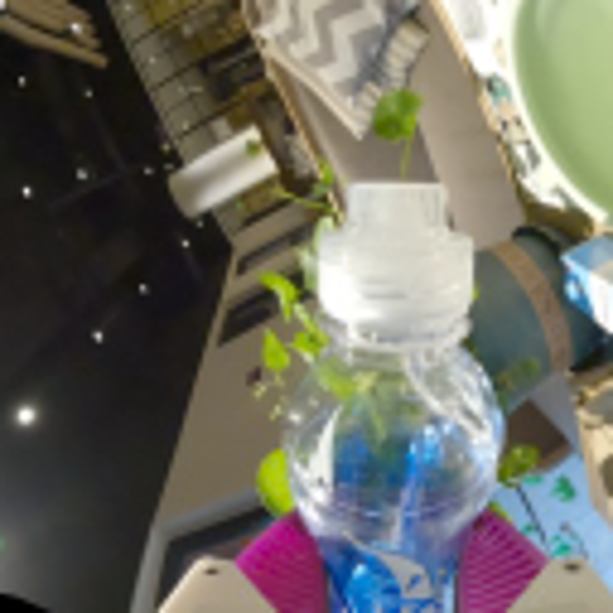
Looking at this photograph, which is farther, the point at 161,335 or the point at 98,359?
the point at 161,335

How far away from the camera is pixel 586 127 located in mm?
134

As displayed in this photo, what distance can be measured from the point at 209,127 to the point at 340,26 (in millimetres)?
5399

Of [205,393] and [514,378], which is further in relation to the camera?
[205,393]

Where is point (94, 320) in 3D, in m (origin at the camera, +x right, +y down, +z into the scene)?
(-1.829, 0.088, 3.253)

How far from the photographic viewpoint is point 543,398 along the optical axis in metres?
1.054

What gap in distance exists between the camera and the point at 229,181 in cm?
491.9

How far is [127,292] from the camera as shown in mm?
3929

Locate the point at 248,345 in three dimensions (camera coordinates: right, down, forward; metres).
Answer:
(-0.489, 0.311, 3.476)

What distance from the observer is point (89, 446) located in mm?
2237

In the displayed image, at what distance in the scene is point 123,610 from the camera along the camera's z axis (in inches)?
52.53

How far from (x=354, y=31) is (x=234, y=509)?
6.514ft

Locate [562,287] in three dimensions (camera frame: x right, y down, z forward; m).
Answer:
(0.190, -0.017, 0.275)

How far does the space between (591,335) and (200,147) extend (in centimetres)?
631.5

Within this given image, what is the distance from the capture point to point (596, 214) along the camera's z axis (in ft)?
0.432

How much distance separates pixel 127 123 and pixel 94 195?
1.804 metres

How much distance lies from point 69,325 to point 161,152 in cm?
340.1

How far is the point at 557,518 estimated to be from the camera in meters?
0.999

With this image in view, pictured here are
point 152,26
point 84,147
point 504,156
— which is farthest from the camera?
point 152,26

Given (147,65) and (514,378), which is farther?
(147,65)

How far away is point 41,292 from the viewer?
9.329ft

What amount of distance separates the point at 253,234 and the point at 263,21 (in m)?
5.396

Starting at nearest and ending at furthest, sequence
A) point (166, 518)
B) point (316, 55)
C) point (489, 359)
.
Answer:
1. point (489, 359)
2. point (316, 55)
3. point (166, 518)
